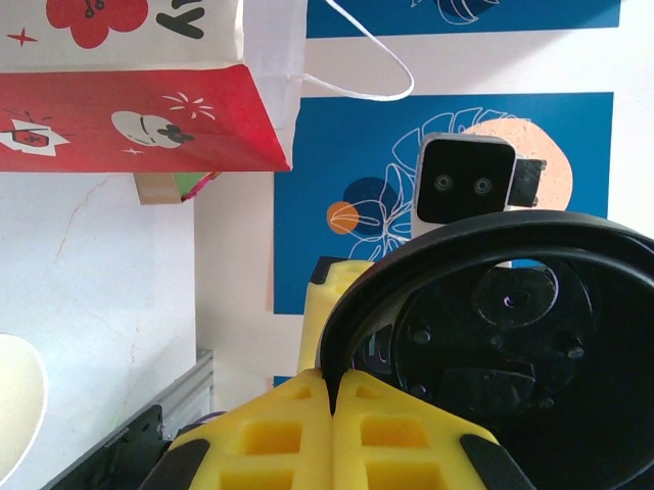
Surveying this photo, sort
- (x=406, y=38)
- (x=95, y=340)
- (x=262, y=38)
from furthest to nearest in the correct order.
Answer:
(x=406, y=38)
(x=95, y=340)
(x=262, y=38)

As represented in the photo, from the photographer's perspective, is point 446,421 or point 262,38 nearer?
point 446,421

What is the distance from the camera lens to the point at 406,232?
2.499 ft

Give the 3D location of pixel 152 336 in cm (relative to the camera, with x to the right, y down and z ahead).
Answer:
(-25.4, 13.4, 58.1)

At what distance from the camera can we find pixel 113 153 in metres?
0.239

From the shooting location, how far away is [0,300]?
1.110 ft

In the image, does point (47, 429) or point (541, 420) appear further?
point (47, 429)

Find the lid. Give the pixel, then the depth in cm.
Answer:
(491, 338), 9.8 cm

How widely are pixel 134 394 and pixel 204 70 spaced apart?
0.512 m

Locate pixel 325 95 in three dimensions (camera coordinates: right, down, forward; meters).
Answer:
(-0.004, -0.284, 0.763)

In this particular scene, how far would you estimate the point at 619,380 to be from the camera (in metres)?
0.097

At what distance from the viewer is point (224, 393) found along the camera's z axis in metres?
0.809

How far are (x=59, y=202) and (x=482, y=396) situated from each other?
0.438 metres

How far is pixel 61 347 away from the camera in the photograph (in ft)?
1.332

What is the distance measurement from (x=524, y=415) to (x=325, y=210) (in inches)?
26.69

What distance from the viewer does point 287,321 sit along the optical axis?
0.789m

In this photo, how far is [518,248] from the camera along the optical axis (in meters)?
0.075

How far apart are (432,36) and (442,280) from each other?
0.776 m
